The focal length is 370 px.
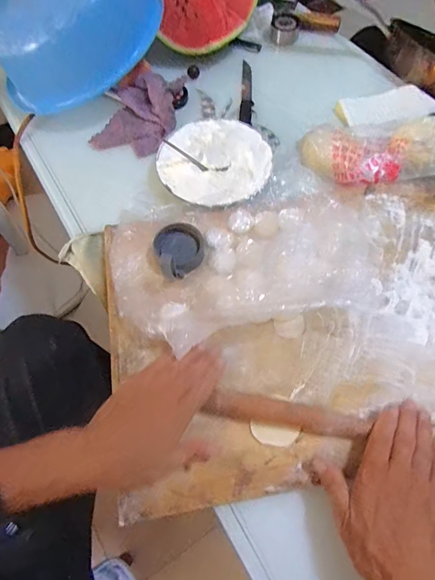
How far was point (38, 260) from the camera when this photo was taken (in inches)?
43.50

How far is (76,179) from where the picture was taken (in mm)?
693

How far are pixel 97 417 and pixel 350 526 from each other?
27.5 cm

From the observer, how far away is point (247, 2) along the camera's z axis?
2.384 feet

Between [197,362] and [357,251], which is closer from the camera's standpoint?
[197,362]

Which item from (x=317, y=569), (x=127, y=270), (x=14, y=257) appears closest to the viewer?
(x=317, y=569)

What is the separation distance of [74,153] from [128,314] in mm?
379

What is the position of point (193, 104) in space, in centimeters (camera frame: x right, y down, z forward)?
(-4.8, -37.5, 74.5)

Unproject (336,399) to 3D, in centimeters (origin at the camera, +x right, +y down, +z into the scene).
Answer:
(14.3, 13.1, 44.3)

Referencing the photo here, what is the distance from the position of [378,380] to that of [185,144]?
47.5cm

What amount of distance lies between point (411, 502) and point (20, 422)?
16.29 inches

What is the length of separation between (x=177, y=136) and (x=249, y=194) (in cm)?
18.5

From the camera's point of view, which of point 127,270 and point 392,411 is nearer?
point 392,411

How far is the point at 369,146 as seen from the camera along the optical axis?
608 mm

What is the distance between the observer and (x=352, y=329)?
18.96 inches

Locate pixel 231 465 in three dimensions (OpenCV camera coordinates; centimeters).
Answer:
(1.6, 19.9, 41.8)

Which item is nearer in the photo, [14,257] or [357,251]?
[357,251]

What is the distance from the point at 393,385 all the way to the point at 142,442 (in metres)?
0.302

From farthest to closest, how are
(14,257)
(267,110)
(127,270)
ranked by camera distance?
(14,257) > (267,110) > (127,270)

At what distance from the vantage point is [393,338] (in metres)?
0.474

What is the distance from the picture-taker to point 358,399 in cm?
44.2

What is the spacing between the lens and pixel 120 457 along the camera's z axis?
1.183ft

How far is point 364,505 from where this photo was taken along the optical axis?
35.0 cm
